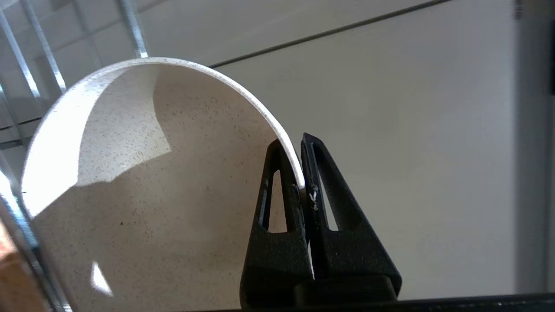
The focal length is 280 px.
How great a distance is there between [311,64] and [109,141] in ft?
0.511

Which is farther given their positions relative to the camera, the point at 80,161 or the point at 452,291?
the point at 452,291

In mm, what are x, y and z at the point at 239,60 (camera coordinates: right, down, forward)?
(-33, -89, 246)

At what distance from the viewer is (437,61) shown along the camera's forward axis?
19.4cm

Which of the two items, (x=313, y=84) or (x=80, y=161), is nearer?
(x=80, y=161)

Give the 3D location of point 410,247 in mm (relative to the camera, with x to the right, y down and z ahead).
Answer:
(121, 79, 252)

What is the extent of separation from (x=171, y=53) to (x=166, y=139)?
13.8cm

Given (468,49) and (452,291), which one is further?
(452,291)

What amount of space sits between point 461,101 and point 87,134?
24.6cm

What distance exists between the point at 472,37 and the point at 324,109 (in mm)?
111

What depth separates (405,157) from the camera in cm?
22.6

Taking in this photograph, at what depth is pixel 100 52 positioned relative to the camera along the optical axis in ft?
0.997

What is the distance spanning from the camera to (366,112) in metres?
0.224

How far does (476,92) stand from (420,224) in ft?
0.374

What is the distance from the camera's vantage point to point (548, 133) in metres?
0.186

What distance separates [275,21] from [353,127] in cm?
10.5

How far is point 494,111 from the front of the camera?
0.192m

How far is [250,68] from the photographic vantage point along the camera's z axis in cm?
24.5

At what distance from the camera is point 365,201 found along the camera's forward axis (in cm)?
25.2

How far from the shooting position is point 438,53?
193mm

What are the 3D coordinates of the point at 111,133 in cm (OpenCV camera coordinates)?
(-9.8, -1.6, 16.5)
